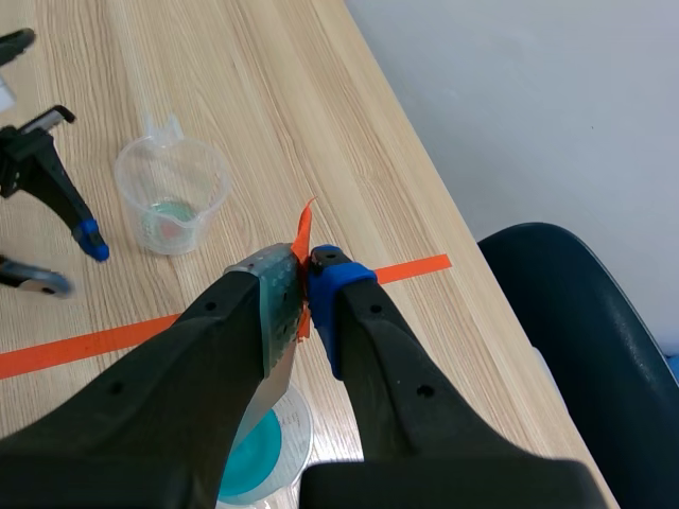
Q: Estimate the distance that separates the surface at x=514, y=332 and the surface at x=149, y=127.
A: Around 20.2 inches.
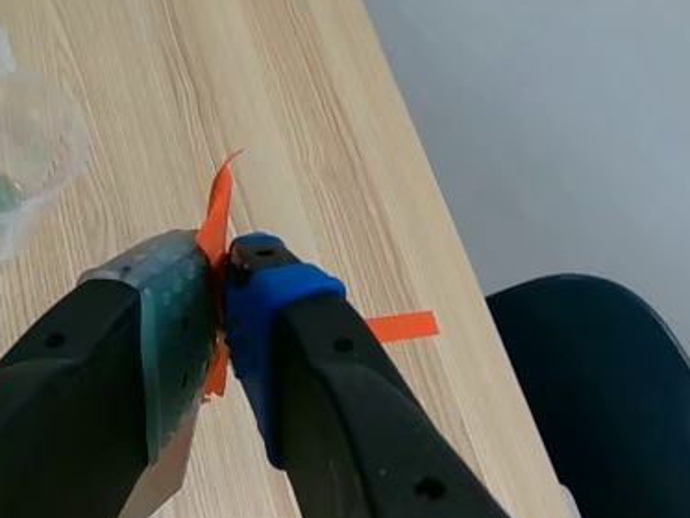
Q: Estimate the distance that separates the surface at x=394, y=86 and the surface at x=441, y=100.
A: Around 16.6 inches.
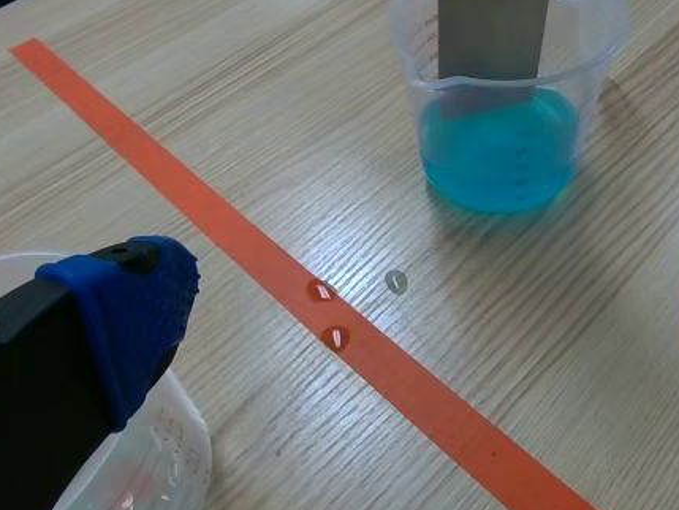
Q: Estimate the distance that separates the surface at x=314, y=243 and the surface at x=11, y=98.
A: Around 9.6 inches.
